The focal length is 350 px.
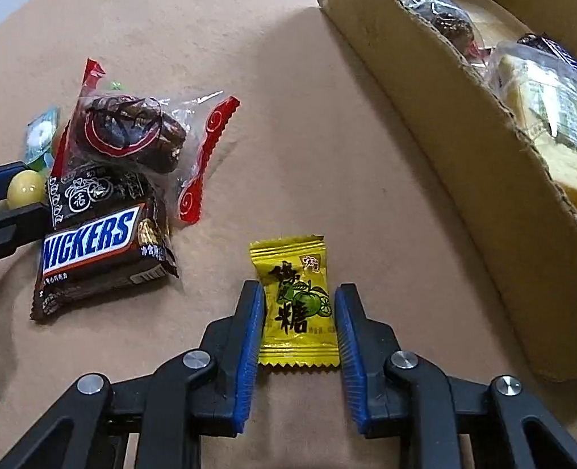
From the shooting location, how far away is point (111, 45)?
196 millimetres

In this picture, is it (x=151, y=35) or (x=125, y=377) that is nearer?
(x=125, y=377)

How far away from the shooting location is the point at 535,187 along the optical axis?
0.257 ft

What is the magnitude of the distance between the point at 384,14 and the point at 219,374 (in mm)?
141

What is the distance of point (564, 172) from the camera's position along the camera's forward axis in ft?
0.329

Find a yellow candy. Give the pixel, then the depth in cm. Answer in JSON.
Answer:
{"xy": [296, 301], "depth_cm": 12.1}

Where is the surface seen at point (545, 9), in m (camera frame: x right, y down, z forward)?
(0.188, -0.158, 0.163)

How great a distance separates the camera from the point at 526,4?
176mm

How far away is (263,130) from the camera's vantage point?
158 millimetres

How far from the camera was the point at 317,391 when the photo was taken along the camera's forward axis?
114mm

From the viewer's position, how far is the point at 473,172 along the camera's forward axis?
11.1 centimetres

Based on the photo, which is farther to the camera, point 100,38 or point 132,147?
point 100,38

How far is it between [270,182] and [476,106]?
0.088 meters

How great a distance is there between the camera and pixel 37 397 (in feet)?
0.363

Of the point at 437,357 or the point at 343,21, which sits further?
the point at 343,21

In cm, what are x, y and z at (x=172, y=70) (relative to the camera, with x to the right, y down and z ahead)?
(-6.8, -9.3, 17.9)

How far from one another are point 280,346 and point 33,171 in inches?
5.78

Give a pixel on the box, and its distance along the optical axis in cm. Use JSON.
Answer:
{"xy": [435, 119], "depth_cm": 12.2}

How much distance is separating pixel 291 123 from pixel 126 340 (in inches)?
4.72
